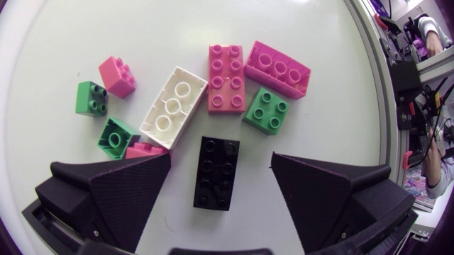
Using screen coordinates where y increases downward, is the dy needed to move a cursor from the black long brick near column 216, row 173 to the white long brick near column 174, row 107 negative or positive?
negative
Viewing this photo on a small screen that starts at the top and scrolls down, which of the white long brick near column 174, row 107 or the black long brick near column 216, row 173 comes into view first?
the white long brick
